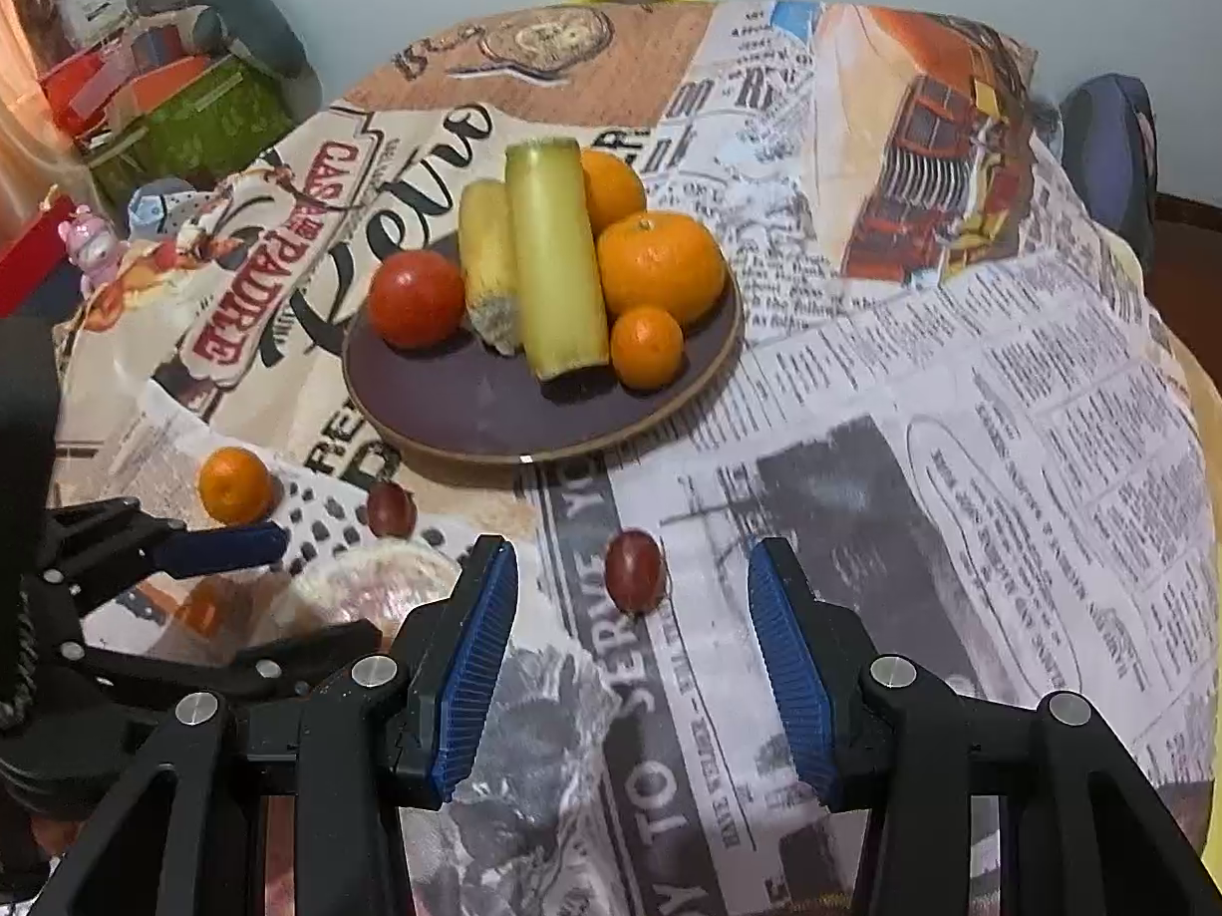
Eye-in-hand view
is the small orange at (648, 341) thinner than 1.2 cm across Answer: nope
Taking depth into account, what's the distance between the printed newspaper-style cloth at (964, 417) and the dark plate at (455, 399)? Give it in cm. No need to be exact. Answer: Around 23 cm, point to point.
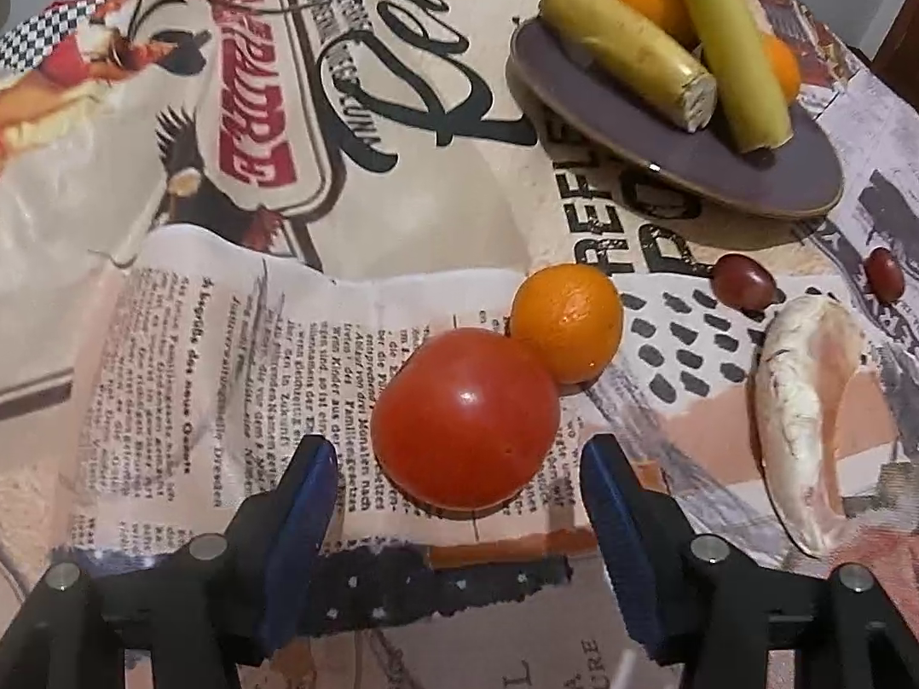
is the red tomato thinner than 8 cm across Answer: yep
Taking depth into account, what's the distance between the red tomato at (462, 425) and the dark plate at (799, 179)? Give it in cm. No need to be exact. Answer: Around 23 cm, point to point.
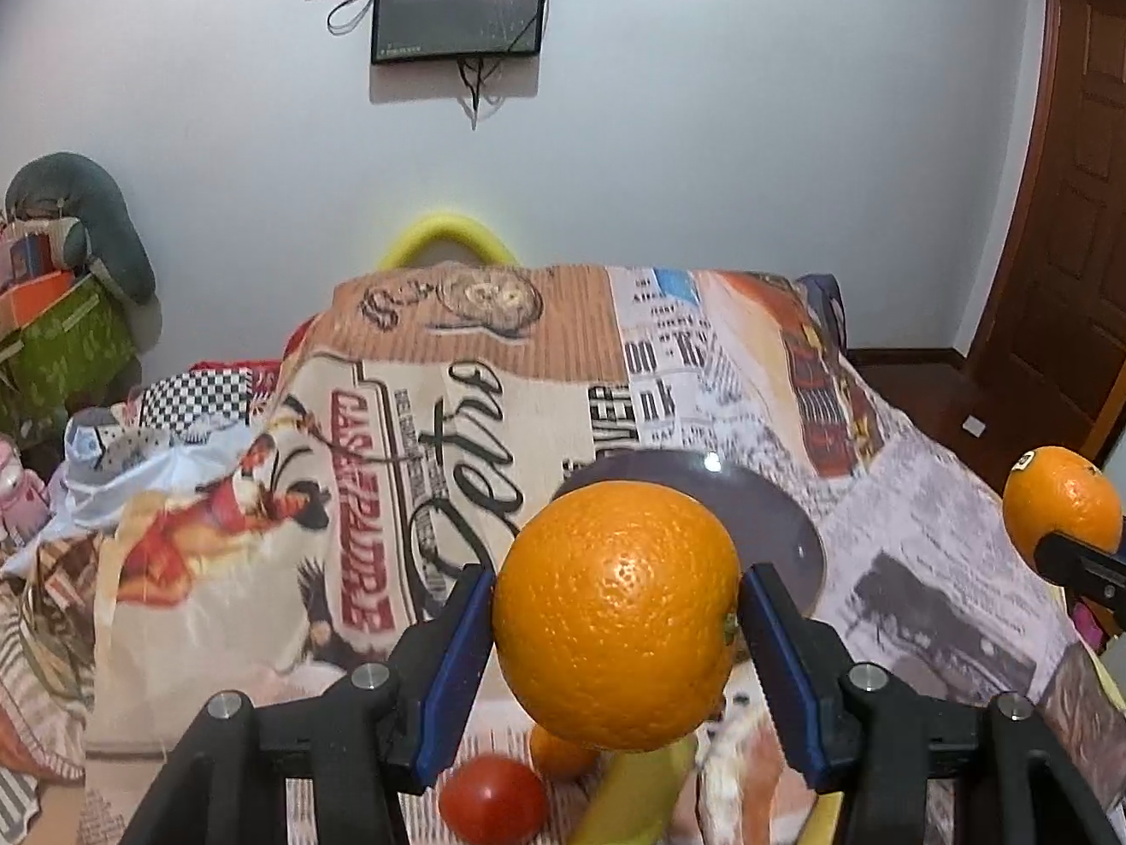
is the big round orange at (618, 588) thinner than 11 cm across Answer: yep
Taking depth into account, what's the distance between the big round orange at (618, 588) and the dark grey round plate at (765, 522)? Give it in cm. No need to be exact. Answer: Around 31 cm, point to point.
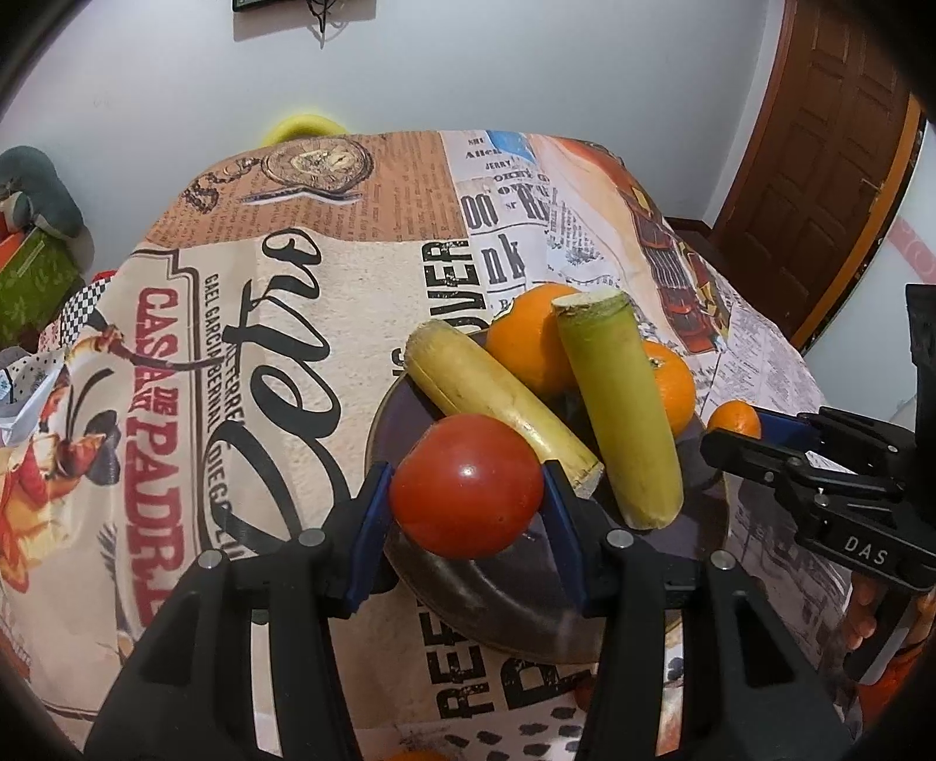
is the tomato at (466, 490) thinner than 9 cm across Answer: yep
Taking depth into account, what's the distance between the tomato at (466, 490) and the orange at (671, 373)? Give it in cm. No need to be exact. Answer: Around 14 cm, point to point.
